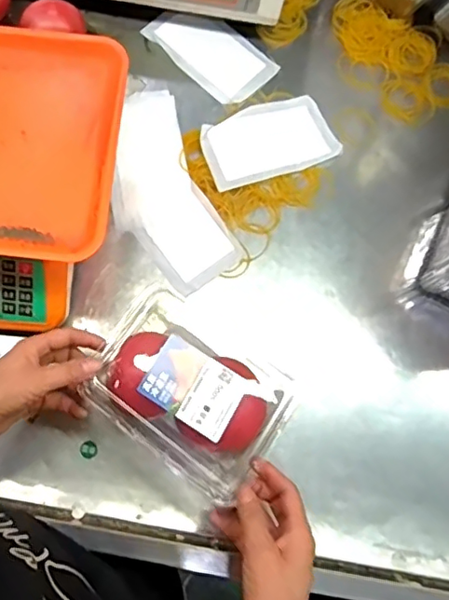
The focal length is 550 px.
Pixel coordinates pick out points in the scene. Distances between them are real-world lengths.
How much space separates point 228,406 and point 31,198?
10.04 inches

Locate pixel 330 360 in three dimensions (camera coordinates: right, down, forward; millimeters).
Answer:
(103, 59, 611)

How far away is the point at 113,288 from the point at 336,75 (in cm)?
38.4

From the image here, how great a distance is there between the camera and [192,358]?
505 mm

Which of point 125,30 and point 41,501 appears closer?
point 41,501

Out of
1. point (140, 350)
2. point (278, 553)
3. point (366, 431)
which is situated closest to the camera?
point (278, 553)

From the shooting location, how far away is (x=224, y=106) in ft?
2.132

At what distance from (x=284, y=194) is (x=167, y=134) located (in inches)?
5.97

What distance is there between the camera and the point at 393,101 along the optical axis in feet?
2.308

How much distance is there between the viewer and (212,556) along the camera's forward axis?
20.74 inches

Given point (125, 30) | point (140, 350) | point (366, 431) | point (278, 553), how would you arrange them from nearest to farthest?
point (278, 553) < point (140, 350) < point (366, 431) < point (125, 30)

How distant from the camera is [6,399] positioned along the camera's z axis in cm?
43.8

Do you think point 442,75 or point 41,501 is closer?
point 41,501

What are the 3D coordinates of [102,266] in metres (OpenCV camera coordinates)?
(-0.136, -0.037, 0.595)

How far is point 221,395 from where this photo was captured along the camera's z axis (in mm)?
500

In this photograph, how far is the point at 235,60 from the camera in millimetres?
687

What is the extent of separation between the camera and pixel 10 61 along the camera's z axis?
0.502m

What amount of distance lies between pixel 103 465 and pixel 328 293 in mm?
296

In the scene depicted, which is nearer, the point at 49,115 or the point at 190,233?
the point at 49,115

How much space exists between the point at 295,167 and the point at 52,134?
11.29 inches

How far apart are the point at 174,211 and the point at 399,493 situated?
1.172 feet

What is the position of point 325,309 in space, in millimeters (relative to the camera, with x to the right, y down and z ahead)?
(103, 7, 625)

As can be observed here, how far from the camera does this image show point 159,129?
0.630m
